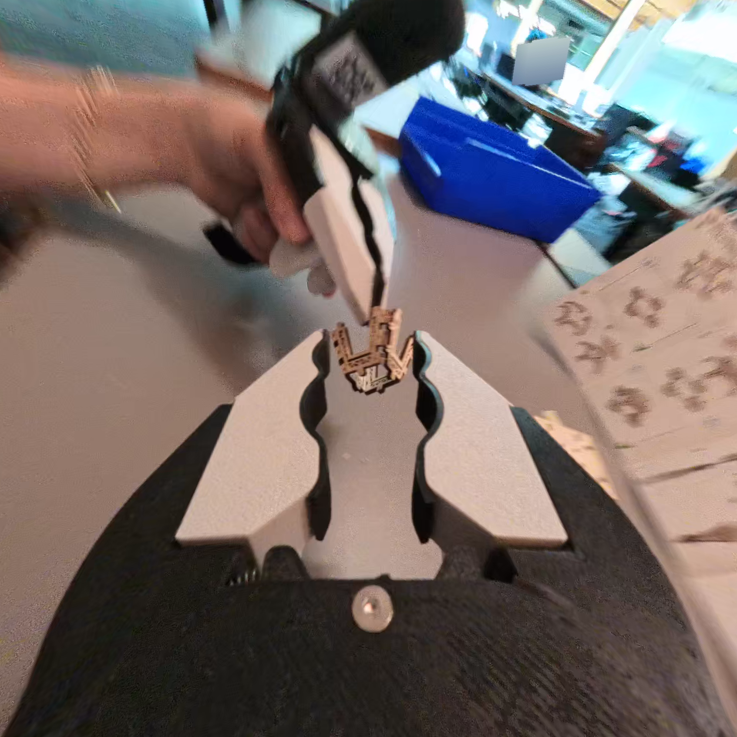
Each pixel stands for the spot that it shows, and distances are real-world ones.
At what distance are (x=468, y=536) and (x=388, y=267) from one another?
0.148 meters

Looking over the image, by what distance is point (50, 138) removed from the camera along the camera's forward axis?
0.727ft

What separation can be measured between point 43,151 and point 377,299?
243mm

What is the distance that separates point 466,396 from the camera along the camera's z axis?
3.77 inches

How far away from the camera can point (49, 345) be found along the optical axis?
0.648 ft

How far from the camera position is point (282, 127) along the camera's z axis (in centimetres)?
17.0

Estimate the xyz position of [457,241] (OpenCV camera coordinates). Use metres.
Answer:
(0.126, -0.180, 0.492)

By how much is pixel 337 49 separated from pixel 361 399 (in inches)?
8.15

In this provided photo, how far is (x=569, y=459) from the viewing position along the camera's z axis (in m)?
0.078

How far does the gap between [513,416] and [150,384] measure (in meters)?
0.198

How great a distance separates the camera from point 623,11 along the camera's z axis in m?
3.873

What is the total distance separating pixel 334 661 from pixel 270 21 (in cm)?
141.5

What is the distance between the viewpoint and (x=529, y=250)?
0.569 metres

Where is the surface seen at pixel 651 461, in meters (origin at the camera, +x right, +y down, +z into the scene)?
(0.227, 0.074, 0.281)

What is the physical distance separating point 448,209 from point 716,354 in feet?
1.243

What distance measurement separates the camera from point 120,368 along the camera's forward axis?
203mm

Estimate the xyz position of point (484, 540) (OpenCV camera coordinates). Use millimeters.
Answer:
(21, 31, 63)

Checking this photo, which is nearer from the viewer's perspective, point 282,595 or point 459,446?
point 282,595

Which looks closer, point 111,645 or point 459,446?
point 111,645

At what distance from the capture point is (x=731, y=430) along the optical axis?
0.844 feet
